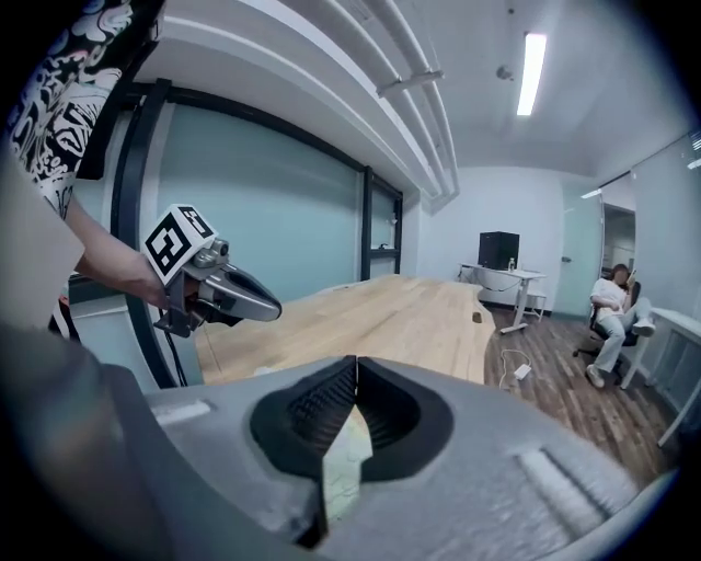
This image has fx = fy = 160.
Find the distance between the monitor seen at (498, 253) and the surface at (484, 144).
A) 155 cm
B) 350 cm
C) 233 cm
C)
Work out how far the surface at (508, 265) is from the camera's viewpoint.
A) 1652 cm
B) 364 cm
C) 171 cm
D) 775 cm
C)
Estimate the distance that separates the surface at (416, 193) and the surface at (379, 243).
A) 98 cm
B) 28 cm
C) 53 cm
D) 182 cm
A)
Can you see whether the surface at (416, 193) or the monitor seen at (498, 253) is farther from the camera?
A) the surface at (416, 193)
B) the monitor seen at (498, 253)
A)
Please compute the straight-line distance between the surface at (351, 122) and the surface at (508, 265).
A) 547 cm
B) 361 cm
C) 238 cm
C)
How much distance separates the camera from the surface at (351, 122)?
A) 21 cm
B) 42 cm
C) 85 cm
C)
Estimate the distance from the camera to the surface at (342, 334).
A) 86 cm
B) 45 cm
B)
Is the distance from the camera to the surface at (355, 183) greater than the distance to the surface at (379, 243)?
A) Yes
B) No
B)
